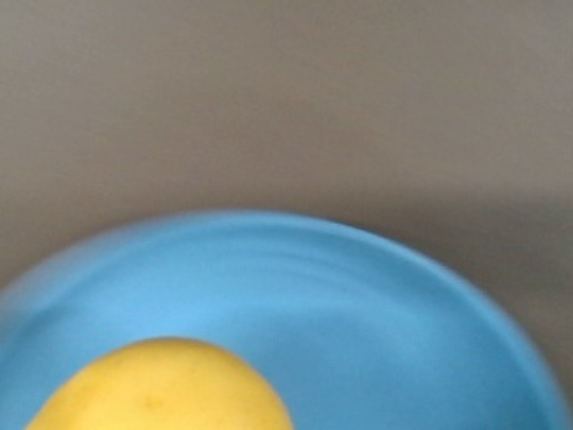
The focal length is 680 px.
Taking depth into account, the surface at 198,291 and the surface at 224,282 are 8 millimetres apart.
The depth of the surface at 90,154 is 206 millimetres.
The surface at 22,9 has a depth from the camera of 200 millimetres.
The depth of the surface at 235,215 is 201 millimetres.
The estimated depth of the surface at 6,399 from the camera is 198 millimetres.
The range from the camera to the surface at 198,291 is 203 millimetres.
